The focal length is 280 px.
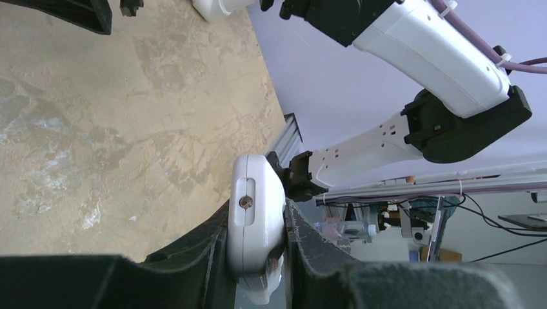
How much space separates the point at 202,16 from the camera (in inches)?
19.77

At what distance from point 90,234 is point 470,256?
3250 mm

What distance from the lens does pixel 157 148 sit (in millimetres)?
376

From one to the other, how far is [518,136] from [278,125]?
62.5cm

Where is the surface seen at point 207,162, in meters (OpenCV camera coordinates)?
(-0.118, 0.009, 0.465)

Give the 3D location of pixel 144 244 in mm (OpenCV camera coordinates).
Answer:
(-164, 109, 339)

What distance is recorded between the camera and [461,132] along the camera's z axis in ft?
1.044

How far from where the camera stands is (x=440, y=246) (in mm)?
705

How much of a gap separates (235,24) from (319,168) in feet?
1.234

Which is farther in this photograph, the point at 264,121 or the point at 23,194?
the point at 264,121

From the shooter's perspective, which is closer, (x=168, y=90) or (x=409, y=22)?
(x=409, y=22)

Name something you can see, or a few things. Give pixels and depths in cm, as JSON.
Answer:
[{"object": "remote", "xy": [255, 212], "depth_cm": 10.2}]

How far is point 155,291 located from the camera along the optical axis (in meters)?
0.045

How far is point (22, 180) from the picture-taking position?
0.788 ft

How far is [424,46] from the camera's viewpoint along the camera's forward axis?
9.72 inches

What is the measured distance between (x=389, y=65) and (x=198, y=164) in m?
0.533

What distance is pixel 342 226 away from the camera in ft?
2.807

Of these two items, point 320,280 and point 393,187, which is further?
point 393,187
